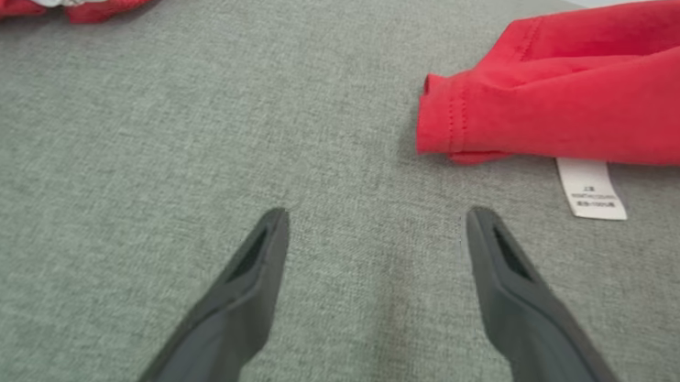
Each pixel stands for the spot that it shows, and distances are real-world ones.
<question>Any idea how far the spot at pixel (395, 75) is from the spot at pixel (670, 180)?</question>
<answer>13.8 cm</answer>
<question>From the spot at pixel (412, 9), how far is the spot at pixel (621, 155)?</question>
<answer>14.7 cm</answer>
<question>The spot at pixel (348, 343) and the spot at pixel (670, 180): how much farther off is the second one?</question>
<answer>6.2 cm</answer>
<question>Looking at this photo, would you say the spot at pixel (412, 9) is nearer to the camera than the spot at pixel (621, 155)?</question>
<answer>nope</answer>
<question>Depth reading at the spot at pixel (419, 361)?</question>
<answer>13.7 cm</answer>
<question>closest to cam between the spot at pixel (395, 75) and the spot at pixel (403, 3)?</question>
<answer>the spot at pixel (395, 75)</answer>
